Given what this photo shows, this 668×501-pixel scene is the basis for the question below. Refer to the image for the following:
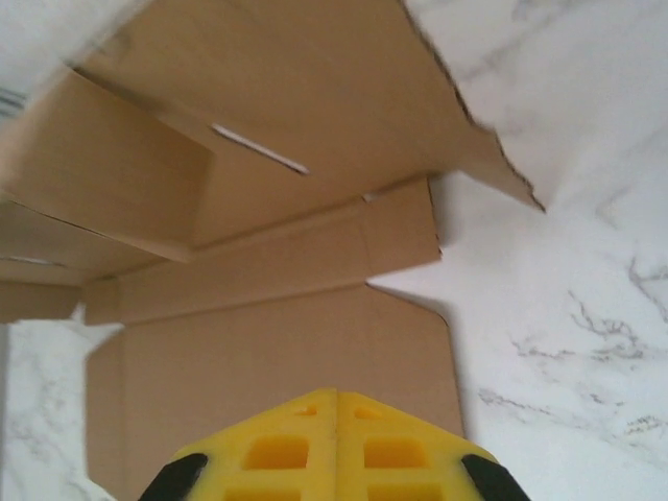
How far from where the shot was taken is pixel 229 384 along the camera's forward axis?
29.3cm

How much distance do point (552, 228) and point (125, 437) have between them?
14.95 inches

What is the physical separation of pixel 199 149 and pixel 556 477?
0.650ft

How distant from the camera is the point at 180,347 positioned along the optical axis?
33.0 cm

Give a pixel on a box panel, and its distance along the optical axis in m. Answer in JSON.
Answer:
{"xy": [283, 344], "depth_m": 0.266}

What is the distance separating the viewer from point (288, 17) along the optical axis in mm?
104

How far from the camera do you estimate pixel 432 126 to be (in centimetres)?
16.0

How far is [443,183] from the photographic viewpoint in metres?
0.215

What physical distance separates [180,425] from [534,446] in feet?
0.847

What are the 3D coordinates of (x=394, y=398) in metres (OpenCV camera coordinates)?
(0.032, 0.077, 0.218)

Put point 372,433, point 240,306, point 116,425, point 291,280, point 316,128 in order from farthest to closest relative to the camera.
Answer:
point 116,425, point 240,306, point 291,280, point 316,128, point 372,433

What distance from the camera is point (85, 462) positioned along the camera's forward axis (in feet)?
1.315

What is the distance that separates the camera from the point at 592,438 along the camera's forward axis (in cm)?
16.8

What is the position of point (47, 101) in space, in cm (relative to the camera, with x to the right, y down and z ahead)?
(-8.0, -4.3, 11.4)

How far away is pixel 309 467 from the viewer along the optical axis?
6.0 cm

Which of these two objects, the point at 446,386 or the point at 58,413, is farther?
the point at 58,413

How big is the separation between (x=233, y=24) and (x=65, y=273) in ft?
1.156

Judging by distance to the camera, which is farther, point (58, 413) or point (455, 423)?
point (58, 413)
